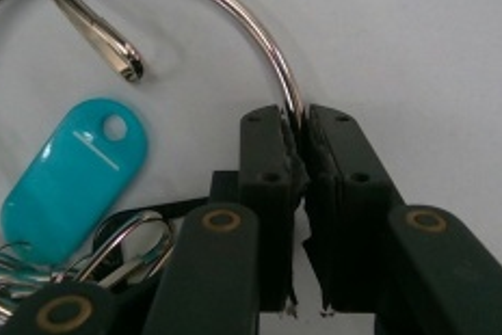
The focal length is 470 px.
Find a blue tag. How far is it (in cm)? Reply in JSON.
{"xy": [76, 182], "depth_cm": 11.4}
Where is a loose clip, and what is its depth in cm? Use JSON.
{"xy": [83, 16], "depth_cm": 10.8}
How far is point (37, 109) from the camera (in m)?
0.116
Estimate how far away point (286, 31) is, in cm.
10.8
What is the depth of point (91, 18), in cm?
10.8
